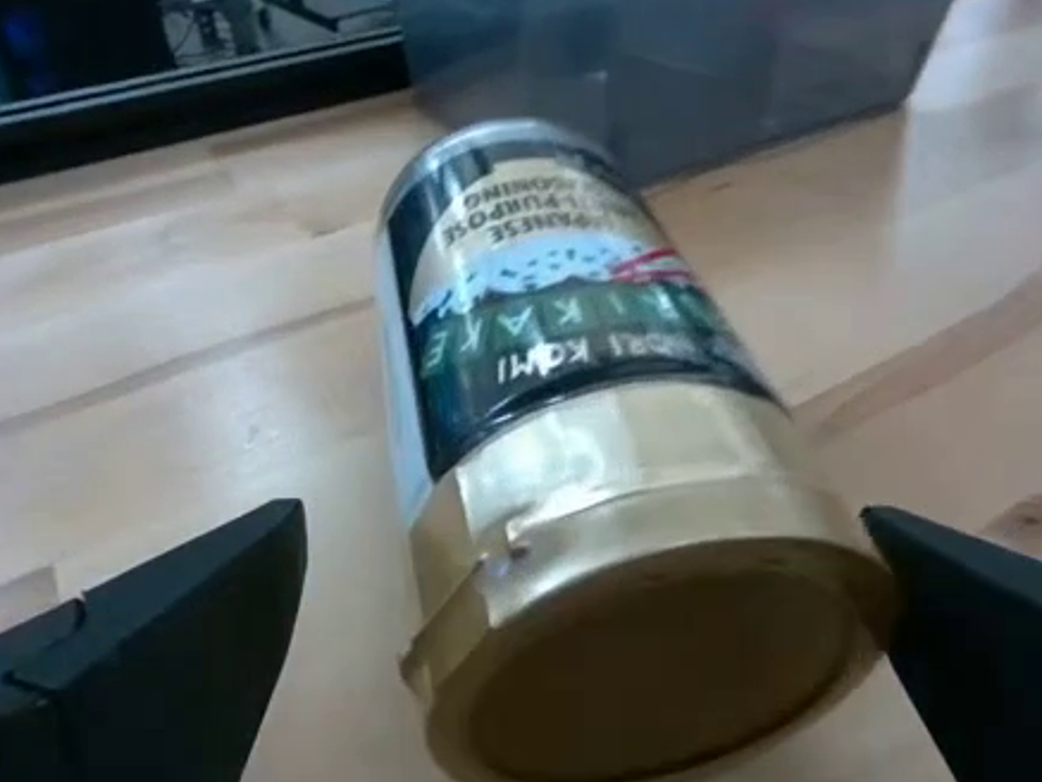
Input: what is distance of the grey bin to the camera
[a] 8.8 in
[b] 5.1 in
[c] 3.0 in
[d] 1.7 in
Output: [a] 8.8 in
Input: what is distance of the gold-lidded jar to the camera
[a] 1.7 in
[b] 3.1 in
Output: [b] 3.1 in
Input: What is the longest measurement of the gold-lidded jar?
[a] 2.2 in
[b] 1.2 in
[c] 4.1 in
Output: [c] 4.1 in
